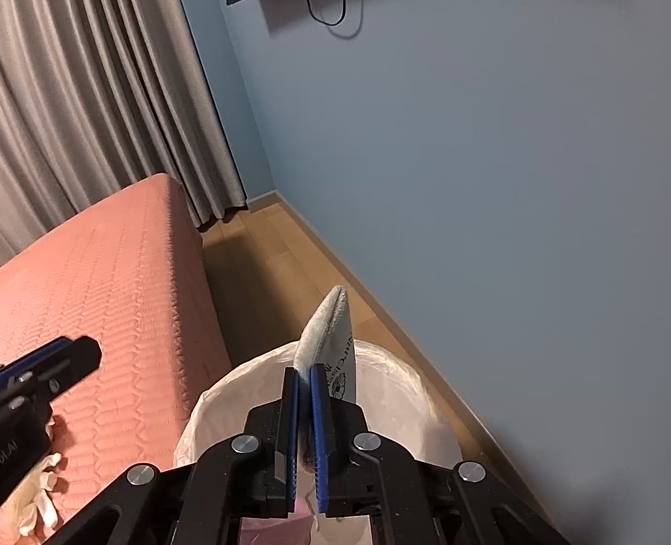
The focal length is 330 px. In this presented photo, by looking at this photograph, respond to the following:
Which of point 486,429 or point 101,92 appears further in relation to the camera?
point 101,92

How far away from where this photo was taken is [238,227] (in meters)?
1.655

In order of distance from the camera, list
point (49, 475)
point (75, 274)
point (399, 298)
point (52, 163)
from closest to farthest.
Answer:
point (49, 475), point (75, 274), point (399, 298), point (52, 163)

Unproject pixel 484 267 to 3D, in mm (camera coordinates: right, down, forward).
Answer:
(241, -11, 500)

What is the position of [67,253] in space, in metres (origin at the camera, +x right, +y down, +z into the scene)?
(-0.749, -0.070, 0.718)

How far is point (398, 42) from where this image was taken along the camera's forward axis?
42.5 cm

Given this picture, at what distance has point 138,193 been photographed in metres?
0.951

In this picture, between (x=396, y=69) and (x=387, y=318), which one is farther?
(x=387, y=318)

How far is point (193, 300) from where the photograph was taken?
591mm

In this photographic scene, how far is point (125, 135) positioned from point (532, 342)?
1685 millimetres

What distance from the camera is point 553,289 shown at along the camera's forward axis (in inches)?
14.66

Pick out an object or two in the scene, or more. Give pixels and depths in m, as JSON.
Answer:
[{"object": "plastic-lined bin", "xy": [395, 384], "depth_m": 0.291}, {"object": "white fabric pouch", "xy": [330, 335], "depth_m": 0.132}]

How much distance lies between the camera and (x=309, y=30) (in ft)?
2.049

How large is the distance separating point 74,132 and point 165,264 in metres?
1.281

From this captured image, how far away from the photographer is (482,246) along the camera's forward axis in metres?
0.487

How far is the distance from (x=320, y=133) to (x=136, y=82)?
1.019 metres

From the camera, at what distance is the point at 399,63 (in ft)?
1.484

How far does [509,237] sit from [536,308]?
110 millimetres
